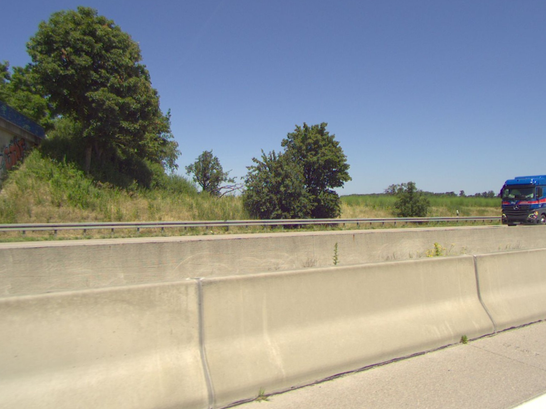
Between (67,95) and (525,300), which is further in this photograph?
(67,95)

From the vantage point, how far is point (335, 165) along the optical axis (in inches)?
1415

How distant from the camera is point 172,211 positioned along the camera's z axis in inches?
1098

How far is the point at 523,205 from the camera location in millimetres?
33164

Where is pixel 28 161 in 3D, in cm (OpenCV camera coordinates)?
(-1561, -262, 2530)

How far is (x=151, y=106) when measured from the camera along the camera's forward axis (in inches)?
1134

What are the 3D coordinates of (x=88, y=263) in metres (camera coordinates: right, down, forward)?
(-2.14, 0.66, 4.65)

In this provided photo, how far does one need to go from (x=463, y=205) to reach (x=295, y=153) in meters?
28.6

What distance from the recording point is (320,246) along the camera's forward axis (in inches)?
260

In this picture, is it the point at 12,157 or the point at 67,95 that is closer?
the point at 12,157

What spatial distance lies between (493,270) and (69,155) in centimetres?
2929

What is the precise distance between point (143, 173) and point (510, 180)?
30.2 m

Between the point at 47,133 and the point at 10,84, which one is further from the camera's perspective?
the point at 10,84

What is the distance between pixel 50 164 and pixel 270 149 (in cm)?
1624

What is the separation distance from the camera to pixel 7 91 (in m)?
38.9

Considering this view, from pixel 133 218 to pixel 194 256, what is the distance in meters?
17.2

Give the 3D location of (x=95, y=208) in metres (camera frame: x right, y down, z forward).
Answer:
(-10.80, 0.25, 24.44)

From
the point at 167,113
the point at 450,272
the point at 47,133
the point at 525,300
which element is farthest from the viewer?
the point at 167,113

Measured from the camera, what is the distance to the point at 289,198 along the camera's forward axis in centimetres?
3189

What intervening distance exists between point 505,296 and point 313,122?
107 feet

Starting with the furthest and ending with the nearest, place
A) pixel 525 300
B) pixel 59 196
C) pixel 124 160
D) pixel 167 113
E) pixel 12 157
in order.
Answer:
pixel 167 113
pixel 124 160
pixel 12 157
pixel 59 196
pixel 525 300

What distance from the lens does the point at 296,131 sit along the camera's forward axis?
36603 mm

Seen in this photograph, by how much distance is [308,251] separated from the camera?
6416 millimetres
